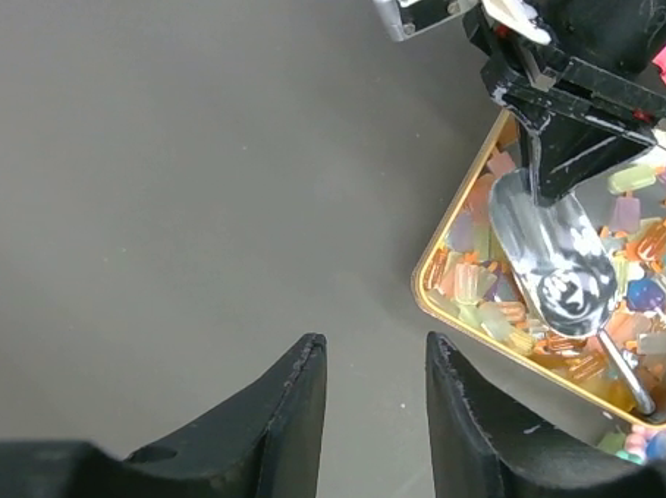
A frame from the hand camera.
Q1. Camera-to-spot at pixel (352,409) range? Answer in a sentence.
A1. From the lens, the spot at pixel (352,409) is about 39.4cm away.

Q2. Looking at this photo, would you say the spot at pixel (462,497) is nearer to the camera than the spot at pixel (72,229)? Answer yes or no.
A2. Yes.

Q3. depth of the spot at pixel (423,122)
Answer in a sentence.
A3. From where the picture was taken, the spot at pixel (423,122) is about 40.6cm away.

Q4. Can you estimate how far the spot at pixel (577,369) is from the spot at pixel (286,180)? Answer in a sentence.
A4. Measured point to point, the spot at pixel (286,180) and the spot at pixel (577,369) are 23.8cm apart.

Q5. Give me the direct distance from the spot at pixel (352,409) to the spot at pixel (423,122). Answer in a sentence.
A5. The spot at pixel (352,409) and the spot at pixel (423,122) are 20.8cm apart.

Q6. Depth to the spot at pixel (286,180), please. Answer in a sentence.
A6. The distance between the lens and the spot at pixel (286,180) is 40.8cm.

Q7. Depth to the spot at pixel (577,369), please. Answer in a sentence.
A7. The distance from the camera to the spot at pixel (577,369) comes out to 37.2cm.

